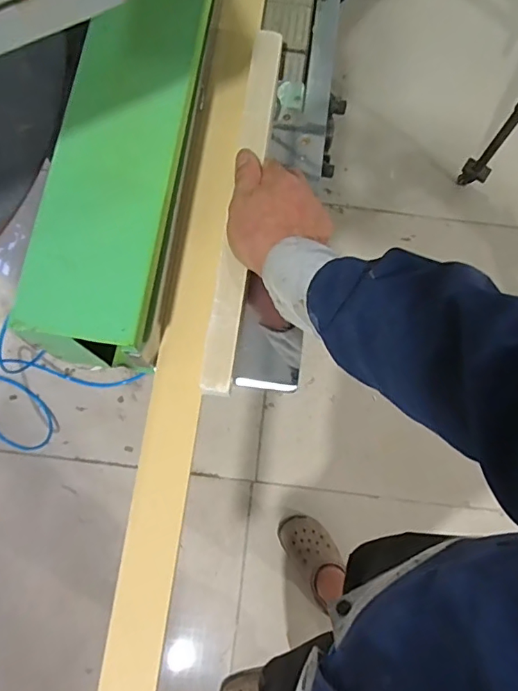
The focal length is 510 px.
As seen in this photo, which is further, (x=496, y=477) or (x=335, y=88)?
(x=335, y=88)

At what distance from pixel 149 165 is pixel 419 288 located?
24.3cm

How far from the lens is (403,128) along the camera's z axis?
5.205 ft

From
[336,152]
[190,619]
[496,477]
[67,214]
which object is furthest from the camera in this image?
[336,152]

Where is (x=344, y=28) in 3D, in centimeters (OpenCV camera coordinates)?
(29.0, -108.2, 173.1)

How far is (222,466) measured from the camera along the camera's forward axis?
4.216 ft

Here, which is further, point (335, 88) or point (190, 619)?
point (335, 88)

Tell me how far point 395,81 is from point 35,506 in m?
1.626

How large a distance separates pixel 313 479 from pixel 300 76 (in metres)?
0.984

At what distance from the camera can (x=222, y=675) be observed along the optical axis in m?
1.159

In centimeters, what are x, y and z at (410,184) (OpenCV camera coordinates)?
(50.7, -54.0, 170.3)

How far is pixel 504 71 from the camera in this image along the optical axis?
1.563 m

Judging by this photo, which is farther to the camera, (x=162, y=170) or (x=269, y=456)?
(x=269, y=456)

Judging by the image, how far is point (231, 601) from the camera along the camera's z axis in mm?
1209

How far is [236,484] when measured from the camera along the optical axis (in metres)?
1.274

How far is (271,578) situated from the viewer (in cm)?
122.1

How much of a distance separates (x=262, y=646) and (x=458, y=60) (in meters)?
1.759

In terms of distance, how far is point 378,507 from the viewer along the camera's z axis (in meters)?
1.273

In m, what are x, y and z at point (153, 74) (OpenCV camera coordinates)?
(-0.091, -0.232, 0.435)

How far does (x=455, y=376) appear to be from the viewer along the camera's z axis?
0.895 feet

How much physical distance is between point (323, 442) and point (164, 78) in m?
1.021

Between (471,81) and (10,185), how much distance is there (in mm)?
1531

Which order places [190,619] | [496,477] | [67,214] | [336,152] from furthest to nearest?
1. [336,152]
2. [190,619]
3. [67,214]
4. [496,477]
